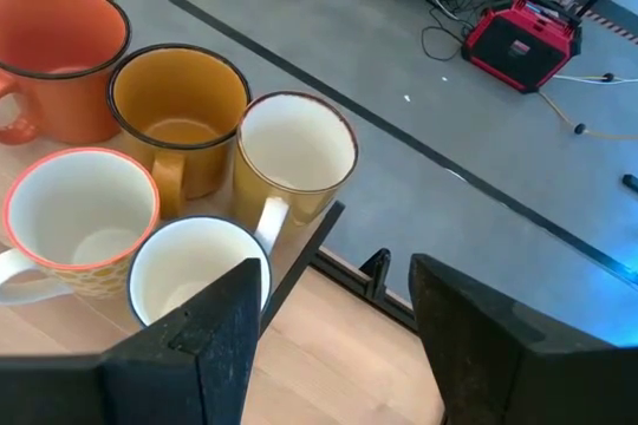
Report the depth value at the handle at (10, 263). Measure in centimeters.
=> Approximately 21.9 cm.
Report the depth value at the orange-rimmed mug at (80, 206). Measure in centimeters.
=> Approximately 28.4 cm.
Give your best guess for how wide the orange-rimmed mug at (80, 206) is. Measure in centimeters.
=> Something like 7.8 cm.
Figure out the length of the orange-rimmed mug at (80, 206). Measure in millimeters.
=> Maybe 112 mm.
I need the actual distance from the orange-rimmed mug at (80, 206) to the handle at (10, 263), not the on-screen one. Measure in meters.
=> It's about 0.074 m.
